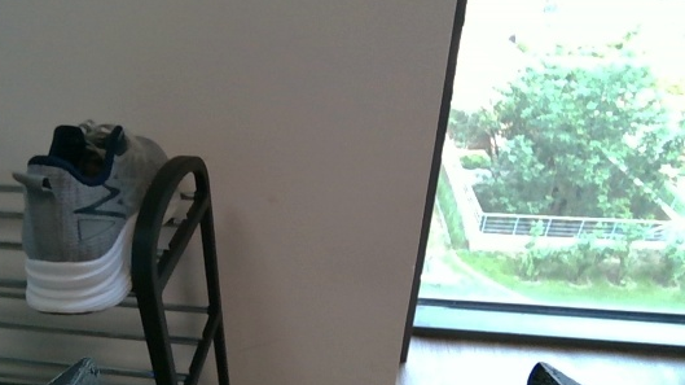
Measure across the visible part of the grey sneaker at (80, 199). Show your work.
True size ≈ 16.4 cm
Edges: (49, 312), (102, 124)
Apparent size = √((102 - 49)² + (312 - 124)²) = 195 px
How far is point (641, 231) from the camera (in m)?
1.073
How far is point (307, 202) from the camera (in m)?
0.590
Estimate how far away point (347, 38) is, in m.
0.493
